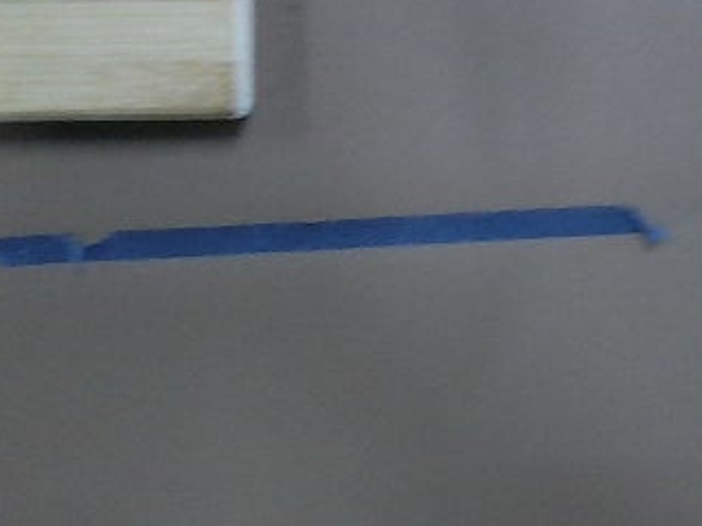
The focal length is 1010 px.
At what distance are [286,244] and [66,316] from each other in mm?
77

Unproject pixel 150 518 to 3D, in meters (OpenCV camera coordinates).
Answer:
(-0.066, 0.085, 0.359)

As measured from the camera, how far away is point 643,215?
0.323 m

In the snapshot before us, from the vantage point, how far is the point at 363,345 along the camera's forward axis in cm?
34.1

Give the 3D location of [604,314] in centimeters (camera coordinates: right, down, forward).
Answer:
(8.3, 1.7, 32.9)

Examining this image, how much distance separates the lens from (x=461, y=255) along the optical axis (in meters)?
0.333

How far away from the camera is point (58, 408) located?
0.358 meters

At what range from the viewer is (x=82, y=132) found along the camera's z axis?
34.5cm

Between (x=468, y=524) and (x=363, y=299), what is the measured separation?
8.3 cm

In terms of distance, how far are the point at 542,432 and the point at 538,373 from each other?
0.020 m

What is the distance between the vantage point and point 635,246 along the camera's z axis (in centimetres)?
32.5

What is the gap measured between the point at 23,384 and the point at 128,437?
39mm

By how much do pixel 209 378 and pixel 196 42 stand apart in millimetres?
111

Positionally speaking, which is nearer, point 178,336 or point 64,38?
point 64,38

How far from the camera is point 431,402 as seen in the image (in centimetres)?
34.1

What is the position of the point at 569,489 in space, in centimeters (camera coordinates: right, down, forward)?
(7.2, 7.5, 33.8)

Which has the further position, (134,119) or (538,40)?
(134,119)

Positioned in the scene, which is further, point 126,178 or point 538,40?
point 126,178

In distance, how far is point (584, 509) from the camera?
33.8 centimetres

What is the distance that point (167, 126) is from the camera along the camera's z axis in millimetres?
341

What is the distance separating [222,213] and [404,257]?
0.062 meters
